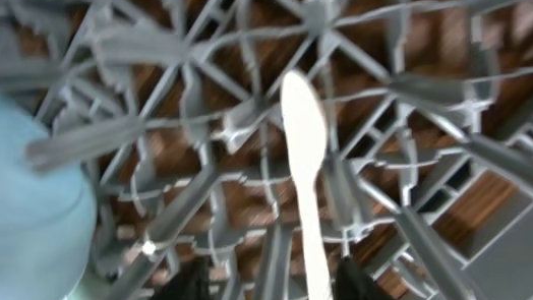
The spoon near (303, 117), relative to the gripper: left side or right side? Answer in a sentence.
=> Relative to the end effector, the spoon near (303, 117) falls on the right.
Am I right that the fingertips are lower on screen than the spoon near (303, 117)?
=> Yes.
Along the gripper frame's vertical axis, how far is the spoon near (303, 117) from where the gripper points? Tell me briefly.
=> You'd move 25 mm up.
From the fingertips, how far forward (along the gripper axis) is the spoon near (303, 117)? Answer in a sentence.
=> Along the tool axis, the spoon near (303, 117) sits beyond the tool tip by 64 mm.
